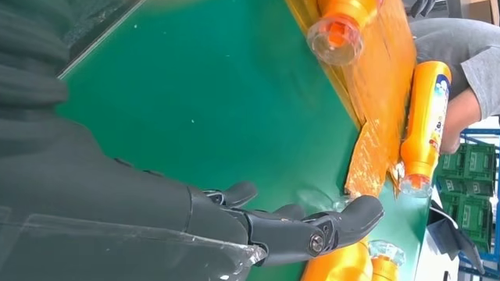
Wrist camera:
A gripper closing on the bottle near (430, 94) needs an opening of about 6.4 centimetres.
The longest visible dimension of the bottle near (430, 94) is 28.3 centimetres.
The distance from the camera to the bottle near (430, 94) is 67.5 centimetres.
